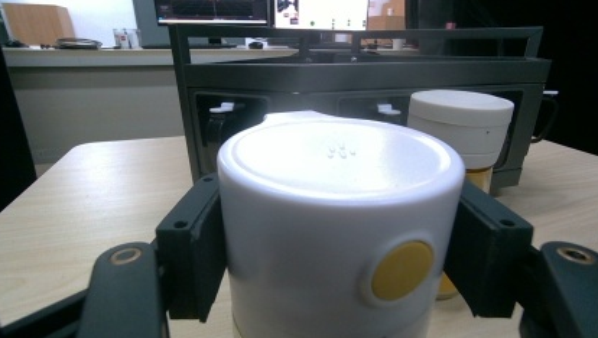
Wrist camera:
[request] Is pixel x=253, y=149 at a shallower depth than pixel x=205, y=18? Return a boolean.
[reply] true
[request] What distance separates pixel x=205, y=18 from pixel x=279, y=148?
[reply] Taking depth into account, pixel x=205, y=18 and pixel x=279, y=148 are 1950 mm apart.
[request] If I'm looking through this camera, how far away is pixel x=373, y=187?
[reply] The range from the camera to pixel x=373, y=187 is 62 mm.
